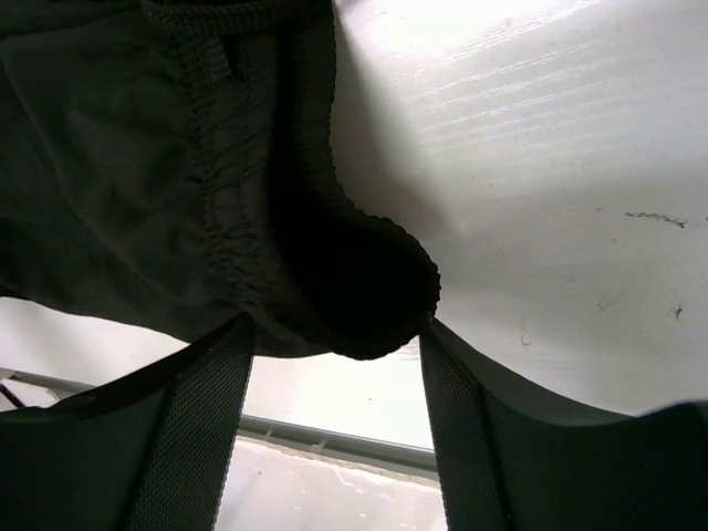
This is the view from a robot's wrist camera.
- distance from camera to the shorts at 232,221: 5.7 in
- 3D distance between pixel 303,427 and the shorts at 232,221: 8.6 in
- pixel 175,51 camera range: 5.6 in
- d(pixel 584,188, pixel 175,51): 5.4 in
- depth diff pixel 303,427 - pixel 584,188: 7.4 in
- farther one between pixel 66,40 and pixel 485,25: pixel 66,40
